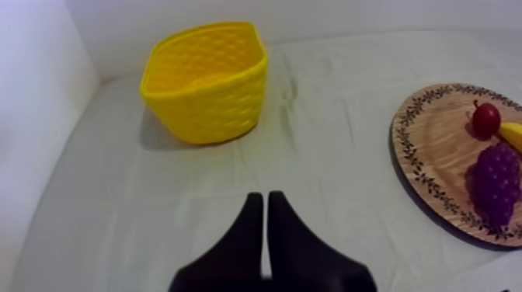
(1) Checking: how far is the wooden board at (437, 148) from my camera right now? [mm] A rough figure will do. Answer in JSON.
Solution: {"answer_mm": 387}
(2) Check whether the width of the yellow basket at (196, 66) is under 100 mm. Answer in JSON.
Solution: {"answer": false}
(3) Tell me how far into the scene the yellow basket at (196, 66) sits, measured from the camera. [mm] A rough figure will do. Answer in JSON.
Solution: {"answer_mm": 574}
